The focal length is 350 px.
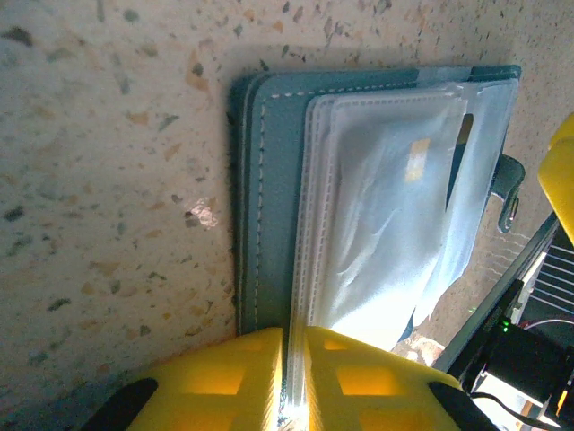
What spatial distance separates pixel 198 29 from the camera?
54 mm

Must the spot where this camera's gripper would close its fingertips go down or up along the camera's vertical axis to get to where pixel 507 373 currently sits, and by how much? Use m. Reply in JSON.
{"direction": "down", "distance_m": 0.126}

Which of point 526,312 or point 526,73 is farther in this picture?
point 526,312

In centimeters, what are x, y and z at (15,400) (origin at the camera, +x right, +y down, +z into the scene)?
(-4.2, 2.8, 5.3)

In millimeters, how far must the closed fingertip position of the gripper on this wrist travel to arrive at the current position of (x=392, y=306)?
39

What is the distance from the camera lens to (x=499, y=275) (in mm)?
334

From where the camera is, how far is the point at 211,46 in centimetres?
5.6

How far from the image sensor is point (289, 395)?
102 millimetres

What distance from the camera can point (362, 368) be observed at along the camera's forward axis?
0.225 ft

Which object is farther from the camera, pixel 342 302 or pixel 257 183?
pixel 342 302

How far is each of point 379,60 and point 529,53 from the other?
133 millimetres

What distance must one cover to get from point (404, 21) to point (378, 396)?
88 millimetres

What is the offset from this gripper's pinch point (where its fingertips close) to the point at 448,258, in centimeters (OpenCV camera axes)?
(7.0, -1.5, 6.1)

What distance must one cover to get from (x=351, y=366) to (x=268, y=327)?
25mm

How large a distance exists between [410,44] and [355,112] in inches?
1.65

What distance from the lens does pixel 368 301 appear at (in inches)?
3.96

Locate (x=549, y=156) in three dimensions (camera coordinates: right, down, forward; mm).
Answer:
(86, -19, 113)

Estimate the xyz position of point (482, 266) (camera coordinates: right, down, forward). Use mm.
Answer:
(151, 40, 268)

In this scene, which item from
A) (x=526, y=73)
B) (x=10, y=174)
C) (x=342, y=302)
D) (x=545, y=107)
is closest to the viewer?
(x=10, y=174)

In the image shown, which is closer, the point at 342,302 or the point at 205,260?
the point at 205,260

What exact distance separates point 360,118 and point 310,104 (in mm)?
12

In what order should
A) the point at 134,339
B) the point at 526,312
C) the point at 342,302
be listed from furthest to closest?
1. the point at 526,312
2. the point at 342,302
3. the point at 134,339

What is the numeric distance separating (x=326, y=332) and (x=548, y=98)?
9.70 inches

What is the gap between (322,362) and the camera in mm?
69

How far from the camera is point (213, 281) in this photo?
74 mm

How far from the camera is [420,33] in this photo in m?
0.10

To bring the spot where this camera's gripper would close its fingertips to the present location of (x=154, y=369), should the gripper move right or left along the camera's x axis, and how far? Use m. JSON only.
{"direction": "left", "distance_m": 0.027}
